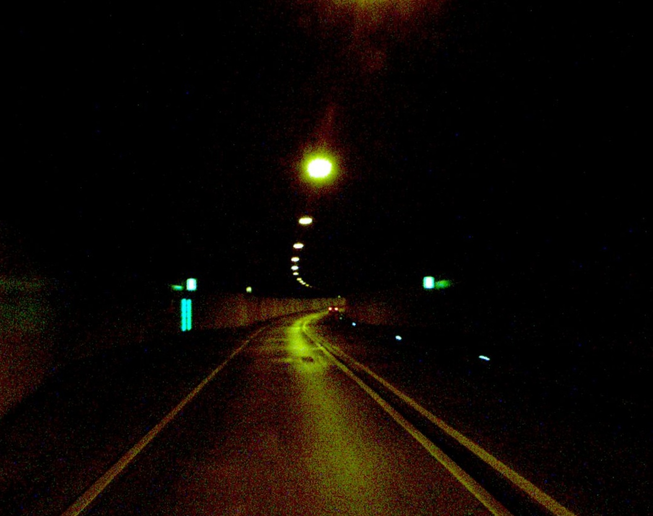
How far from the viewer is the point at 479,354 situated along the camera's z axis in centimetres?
1800

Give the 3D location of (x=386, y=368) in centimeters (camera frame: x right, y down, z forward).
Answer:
(151, 286, 1430)

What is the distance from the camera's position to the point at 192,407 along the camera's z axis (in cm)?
924

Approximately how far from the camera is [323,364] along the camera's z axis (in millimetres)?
15431

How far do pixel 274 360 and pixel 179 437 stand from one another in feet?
32.8

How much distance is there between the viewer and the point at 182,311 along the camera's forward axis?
1183 inches

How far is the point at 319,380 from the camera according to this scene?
487 inches

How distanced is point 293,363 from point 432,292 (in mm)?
20208

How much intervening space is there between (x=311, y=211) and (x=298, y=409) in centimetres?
1118

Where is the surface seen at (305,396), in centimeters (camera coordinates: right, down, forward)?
(-41, 256, 1013)

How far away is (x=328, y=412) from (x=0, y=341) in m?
4.76

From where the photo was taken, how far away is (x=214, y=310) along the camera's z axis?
1465 inches

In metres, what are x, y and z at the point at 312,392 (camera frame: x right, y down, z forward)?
(-0.29, 2.59, 10.59)

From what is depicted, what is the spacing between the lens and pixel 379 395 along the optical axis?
10.2m

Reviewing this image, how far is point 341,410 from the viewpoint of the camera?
8.72 meters

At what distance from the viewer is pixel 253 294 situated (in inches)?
1969
